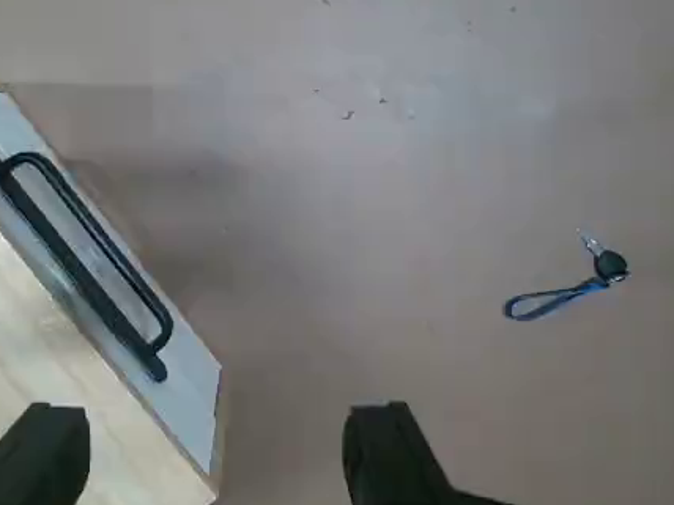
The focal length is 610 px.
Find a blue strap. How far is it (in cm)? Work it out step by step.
Position in the image: (594, 283)
Opposite edges: (504, 312), (605, 288)
Size in the image = sqrt((605 - 504)^2 + (312 - 288)^2) = 104 px
Real size: about 10.1 cm
Depth = focal length * real size / size in the image = 610 * 10.1 / 104 = 59.2 cm
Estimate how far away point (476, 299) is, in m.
0.59
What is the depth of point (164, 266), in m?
0.59
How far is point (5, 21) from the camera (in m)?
0.55
